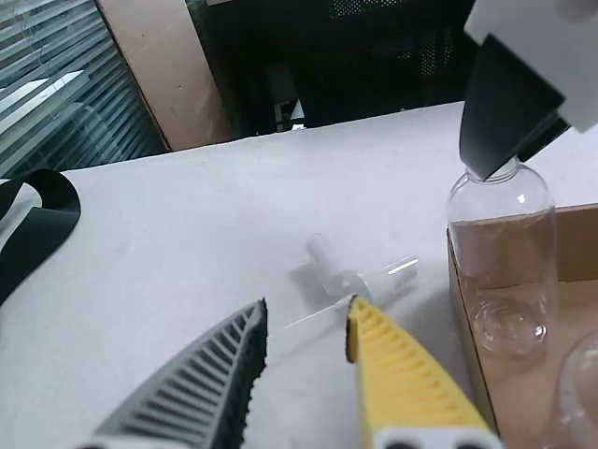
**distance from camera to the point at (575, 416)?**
Approximately 197 mm.

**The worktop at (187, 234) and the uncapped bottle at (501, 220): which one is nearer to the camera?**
the uncapped bottle

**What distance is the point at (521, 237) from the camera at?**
Maybe 171 mm.

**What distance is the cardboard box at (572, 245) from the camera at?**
Roughly 236 mm.

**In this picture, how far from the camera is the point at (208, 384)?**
Somewhere near 93 mm.

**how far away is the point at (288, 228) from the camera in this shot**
351 mm.

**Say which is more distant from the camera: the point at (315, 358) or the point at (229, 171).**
That would be the point at (229, 171).

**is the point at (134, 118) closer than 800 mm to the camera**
no

